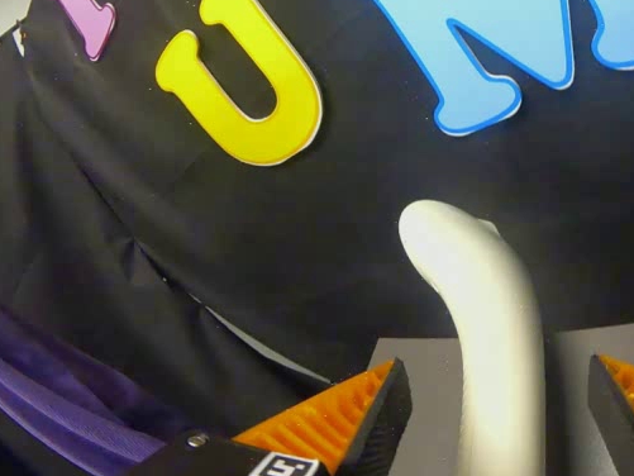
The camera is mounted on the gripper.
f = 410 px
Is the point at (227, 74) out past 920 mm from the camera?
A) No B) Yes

A)

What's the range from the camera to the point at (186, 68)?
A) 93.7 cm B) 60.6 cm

B)

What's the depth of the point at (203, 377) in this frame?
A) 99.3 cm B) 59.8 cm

A)

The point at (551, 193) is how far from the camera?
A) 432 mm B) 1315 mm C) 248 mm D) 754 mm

A)

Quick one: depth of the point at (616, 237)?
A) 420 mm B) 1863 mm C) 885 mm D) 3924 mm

A)

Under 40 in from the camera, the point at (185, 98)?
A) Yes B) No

A)

